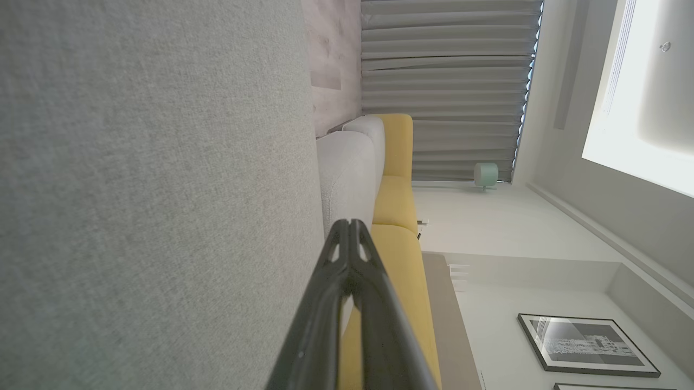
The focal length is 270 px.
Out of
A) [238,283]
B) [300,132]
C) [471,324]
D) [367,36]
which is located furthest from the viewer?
[367,36]

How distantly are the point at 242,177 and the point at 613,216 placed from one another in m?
3.09

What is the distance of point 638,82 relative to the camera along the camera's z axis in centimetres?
208.9

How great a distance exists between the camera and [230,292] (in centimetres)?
17.9

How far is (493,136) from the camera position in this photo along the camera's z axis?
11.053ft

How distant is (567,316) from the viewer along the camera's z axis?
1741mm

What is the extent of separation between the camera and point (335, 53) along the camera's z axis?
1.95m

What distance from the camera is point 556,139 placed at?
3.00 meters

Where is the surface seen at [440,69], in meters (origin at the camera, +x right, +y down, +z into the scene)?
(1.134, -1.664, 3.172)

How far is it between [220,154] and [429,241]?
2146 millimetres

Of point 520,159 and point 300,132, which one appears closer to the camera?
point 300,132

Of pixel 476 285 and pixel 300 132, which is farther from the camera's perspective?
pixel 476 285

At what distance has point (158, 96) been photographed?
0.12m

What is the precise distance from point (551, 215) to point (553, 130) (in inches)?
46.69

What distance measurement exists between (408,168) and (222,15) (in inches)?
110.61

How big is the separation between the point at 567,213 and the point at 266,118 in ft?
10.73

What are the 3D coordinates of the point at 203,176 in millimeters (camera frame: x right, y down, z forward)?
(-84, -17, 154)

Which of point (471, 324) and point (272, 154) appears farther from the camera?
point (471, 324)

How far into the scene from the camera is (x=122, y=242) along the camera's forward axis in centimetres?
10.9

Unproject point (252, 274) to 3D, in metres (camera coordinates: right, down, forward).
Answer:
(-0.073, 0.053, 0.205)

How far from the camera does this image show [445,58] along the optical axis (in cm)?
312.0

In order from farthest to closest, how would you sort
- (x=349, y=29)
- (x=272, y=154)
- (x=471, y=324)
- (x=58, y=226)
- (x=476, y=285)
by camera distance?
(x=349, y=29), (x=476, y=285), (x=471, y=324), (x=272, y=154), (x=58, y=226)

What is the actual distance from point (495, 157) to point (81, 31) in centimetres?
399.9
